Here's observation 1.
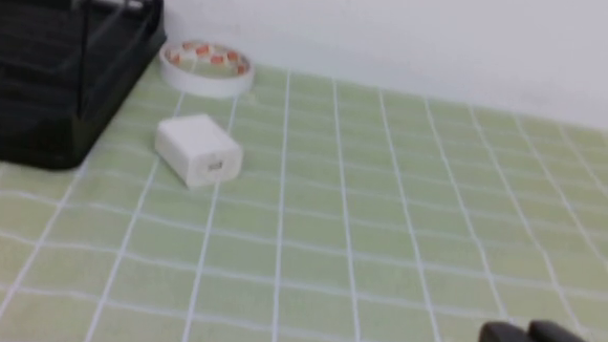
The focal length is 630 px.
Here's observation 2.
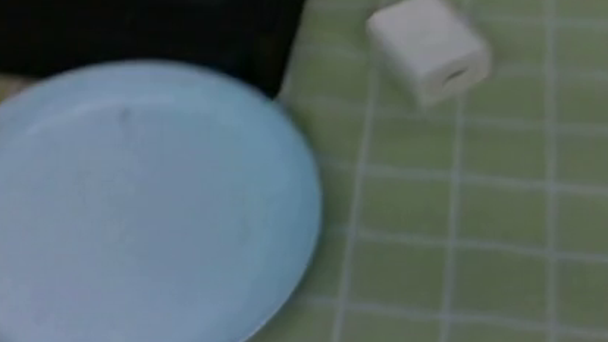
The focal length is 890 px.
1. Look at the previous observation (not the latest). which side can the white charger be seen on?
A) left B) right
A) left
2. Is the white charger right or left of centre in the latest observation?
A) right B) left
A) right
